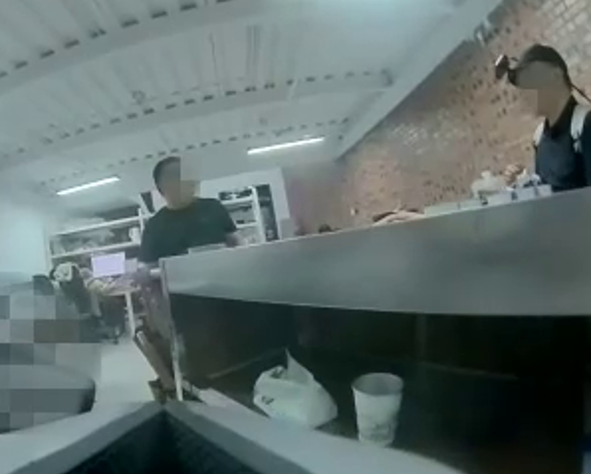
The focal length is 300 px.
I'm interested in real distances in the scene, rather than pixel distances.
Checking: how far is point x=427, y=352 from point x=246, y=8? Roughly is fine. around 2.3 m
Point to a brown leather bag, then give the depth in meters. I can't see the brown leather bag here.
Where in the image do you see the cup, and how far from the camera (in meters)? x=379, y=407, 0.4 m
